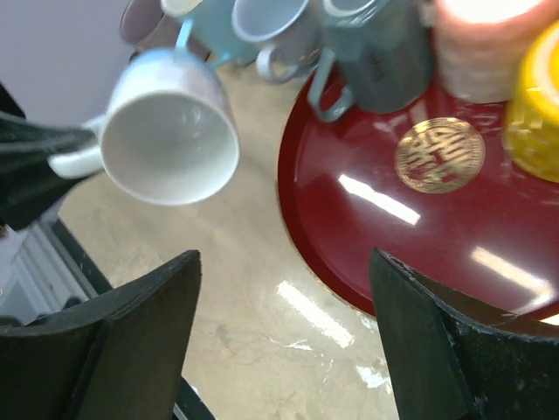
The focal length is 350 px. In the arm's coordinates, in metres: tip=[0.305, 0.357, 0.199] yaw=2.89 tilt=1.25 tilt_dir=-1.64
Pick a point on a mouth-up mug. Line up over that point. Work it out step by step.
Mouth-up mug: at (166, 144)
Where the gripper would land: (383, 293)
Error right in the picture: about -0.118 m
Error up in the picture: about 0.103 m
Picture right, in the arm's axes = (cos(yaw), sin(yaw)) = (cos(2.89), sin(2.89)) = (-0.969, 0.249)
Picture up, in the arm's axes = (-sin(yaw), cos(yaw)) = (-0.249, -0.969)
Move = error right * picture right + error up * picture up = -0.118 * (-0.969, 0.249) + 0.103 * (-0.249, -0.969) = (0.089, -0.129) m
New position = tip + move = (0.305, 0.357) + (0.089, -0.129) = (0.394, 0.228) m
Distance to move = sqrt(0.089^2 + (-0.129)^2) = 0.157 m
Lined up to begin with (within 0.02 m)? 0.157 >= 0.02, so no
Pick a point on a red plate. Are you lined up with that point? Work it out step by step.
Red plate: at (484, 238)
Where the gripper would land: (383, 293)
Error right in the picture: about 0.084 m
Error up in the picture: about 0.039 m
Picture right, in the arm's axes = (cos(yaw), sin(yaw)) = (cos(2.89), sin(2.89)) = (-0.969, 0.249)
Picture up, in the arm's axes = (-sin(yaw), cos(yaw)) = (-0.249, -0.969)
Move = error right * picture right + error up * picture up = 0.084 * (-0.969, 0.249) + 0.039 * (-0.249, -0.969) = (-0.091, -0.017) m
New position = tip + move = (0.305, 0.357) + (-0.091, -0.017) = (0.214, 0.340) m
Distance to move = sqrt((-0.091)^2 + (-0.017)^2) = 0.093 m
Lined up (within 0.02 m)? 0.093 >= 0.02, so no
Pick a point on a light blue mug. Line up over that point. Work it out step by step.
Light blue mug: at (208, 17)
Where the gripper would land: (383, 293)
Error right in the picture: about -0.127 m
Error up in the picture: about 0.274 m
Picture right, in the arm's axes = (cos(yaw), sin(yaw)) = (cos(2.89), sin(2.89)) = (-0.969, 0.249)
Picture up, in the arm's axes = (-sin(yaw), cos(yaw)) = (-0.249, -0.969)
Move = error right * picture right + error up * picture up = -0.127 * (-0.969, 0.249) + 0.274 * (-0.249, -0.969) = (0.055, -0.297) m
New position = tip + move = (0.305, 0.357) + (0.055, -0.297) = (0.360, 0.060) m
Distance to move = sqrt(0.055^2 + (-0.297)^2) = 0.302 m
Lined up to begin with (within 0.02 m)? 0.302 >= 0.02, so no
